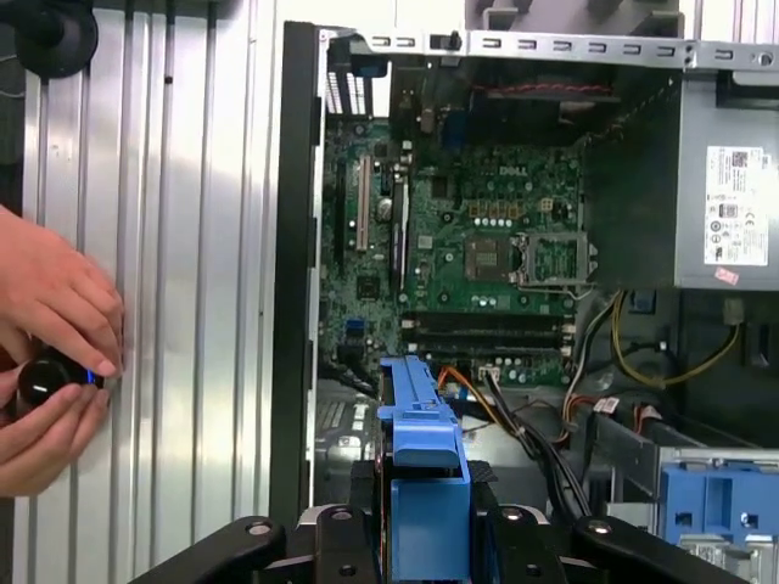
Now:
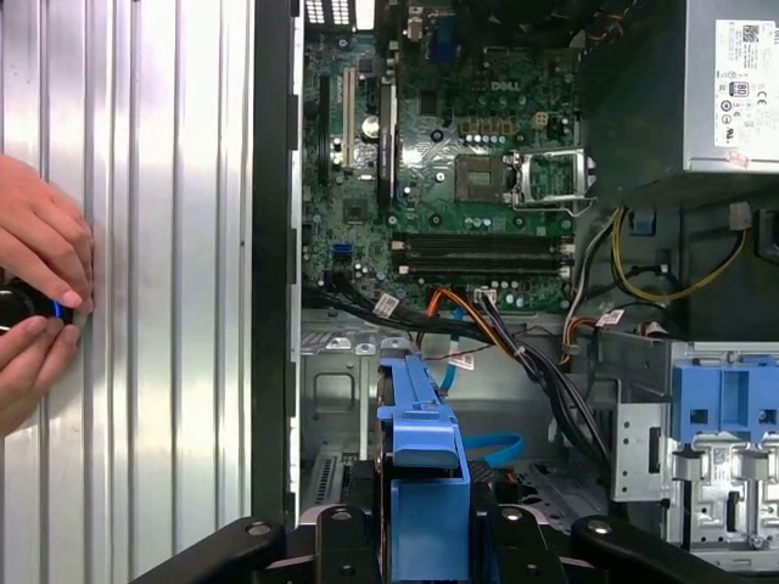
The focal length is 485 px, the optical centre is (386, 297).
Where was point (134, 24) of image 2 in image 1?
[166, 107]
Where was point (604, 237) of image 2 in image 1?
[605, 317]
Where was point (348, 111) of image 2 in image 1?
[363, 194]
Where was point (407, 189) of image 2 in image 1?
[417, 269]
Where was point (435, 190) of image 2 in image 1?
[444, 269]
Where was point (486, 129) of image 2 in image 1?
[493, 213]
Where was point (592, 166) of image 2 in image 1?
[594, 252]
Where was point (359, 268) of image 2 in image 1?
[371, 343]
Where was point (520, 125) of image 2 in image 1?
[526, 208]
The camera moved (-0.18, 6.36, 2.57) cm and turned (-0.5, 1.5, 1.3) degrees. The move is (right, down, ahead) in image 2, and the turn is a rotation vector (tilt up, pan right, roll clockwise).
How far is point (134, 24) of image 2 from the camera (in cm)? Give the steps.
In image 1: (166, 107)
Lens distortion: small
With the camera's turn undone = (166, 107) rotated by (0.5, -1.5, -1.3) degrees = (145, 105)
Parallax in y = 105 − 24 = 81 px
Pixels from centre = 105 − 297 = -192 px
Depth = (focal length × move down − pixels from centre × move ahead) / parallax = (485 × 6.36 − (-192) × 2.57) / 81 = (3084.6 − (-493.44)) / 81 = 3578.04 / 81 = 44.2 cm
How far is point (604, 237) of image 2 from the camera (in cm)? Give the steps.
In image 1: (605, 317)
Lens distortion: small
With the camera's turn undone = (605, 317) rotated by (0.5, -1.5, -1.3) degrees = (590, 308)
Parallax in y = 308 − 237 = 71 px
Pixels from centre = 308 − 297 = 11 px
Depth = (focal length × move down − pixels from centre × move ahead) / parallax = (485 × 6.36 − 11 × 2.57) / 71 = (3084.6 − 28.27) / 71 = 3056.33 / 71 = 43.0 cm
